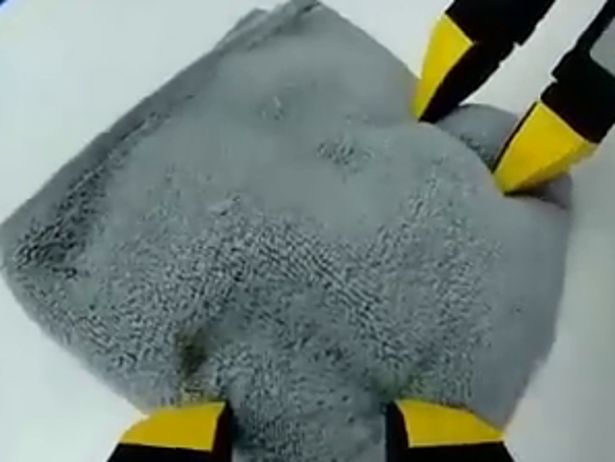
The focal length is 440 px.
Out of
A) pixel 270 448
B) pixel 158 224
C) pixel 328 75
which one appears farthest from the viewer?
pixel 328 75

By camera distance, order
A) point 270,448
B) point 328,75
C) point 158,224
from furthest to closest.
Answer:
1. point 328,75
2. point 158,224
3. point 270,448

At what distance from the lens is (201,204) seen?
0.141 m

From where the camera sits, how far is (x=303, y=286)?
0.130 meters

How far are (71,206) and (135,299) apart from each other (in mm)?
42

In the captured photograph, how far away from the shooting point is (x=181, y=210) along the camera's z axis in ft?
0.458

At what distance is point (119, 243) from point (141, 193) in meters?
0.019

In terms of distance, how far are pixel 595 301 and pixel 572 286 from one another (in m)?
0.012

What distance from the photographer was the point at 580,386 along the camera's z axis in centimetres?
13.0

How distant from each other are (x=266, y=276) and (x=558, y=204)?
123 mm

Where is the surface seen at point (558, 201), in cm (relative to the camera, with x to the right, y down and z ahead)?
(10.5, -1.1, 16.3)

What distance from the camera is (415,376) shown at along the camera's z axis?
121 millimetres

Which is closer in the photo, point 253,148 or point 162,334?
point 162,334

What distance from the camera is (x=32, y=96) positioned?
0.756 ft

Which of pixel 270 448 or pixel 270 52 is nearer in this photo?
pixel 270 448

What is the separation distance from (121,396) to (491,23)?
0.639ft

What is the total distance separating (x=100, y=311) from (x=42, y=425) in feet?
0.202

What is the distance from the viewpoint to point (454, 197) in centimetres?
14.5

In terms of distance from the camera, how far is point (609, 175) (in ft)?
0.586

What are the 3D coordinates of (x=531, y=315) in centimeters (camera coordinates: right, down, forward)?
(7.7, 3.0, 13.6)

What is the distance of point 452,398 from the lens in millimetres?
120

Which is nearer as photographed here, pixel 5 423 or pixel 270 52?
pixel 5 423

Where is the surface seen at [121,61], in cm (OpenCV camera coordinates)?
(-11.6, -10.3, 24.0)
